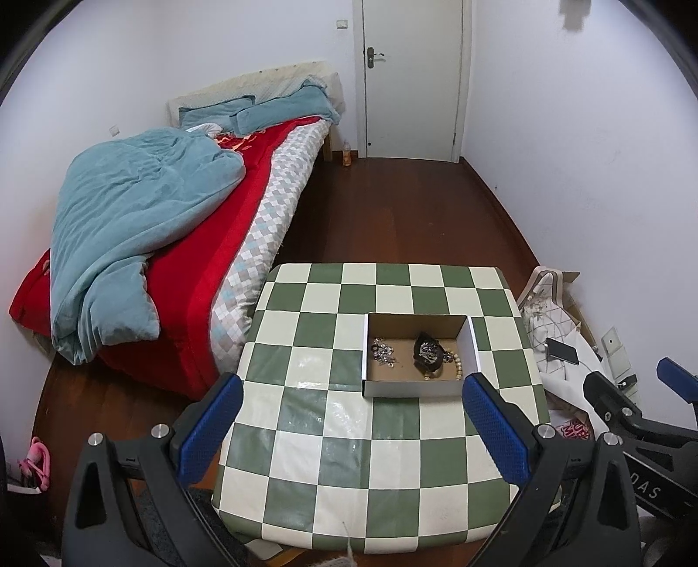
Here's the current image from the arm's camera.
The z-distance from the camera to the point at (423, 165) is 2075 millimetres.
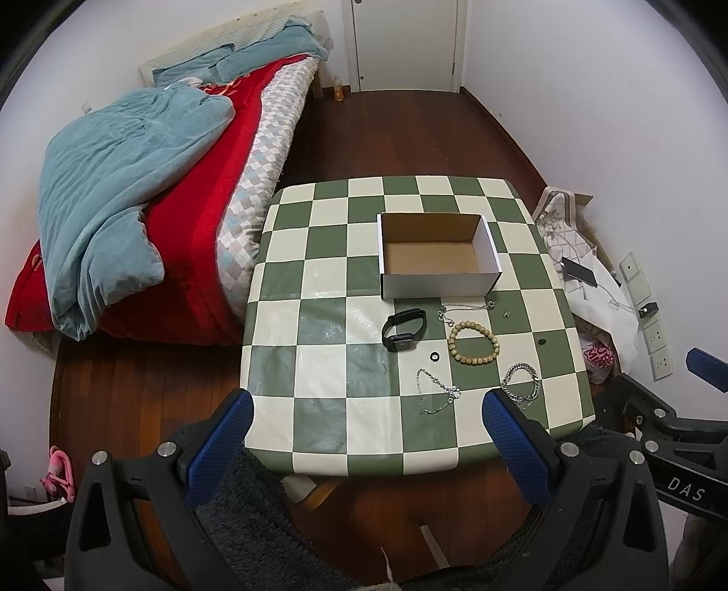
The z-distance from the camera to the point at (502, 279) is 444 millimetres.
